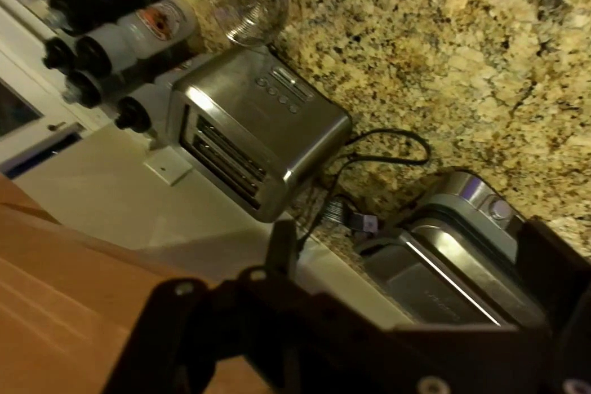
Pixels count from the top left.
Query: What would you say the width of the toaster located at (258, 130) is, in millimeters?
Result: ~256 millimeters
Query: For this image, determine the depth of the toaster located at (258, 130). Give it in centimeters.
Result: ~65.1 centimeters
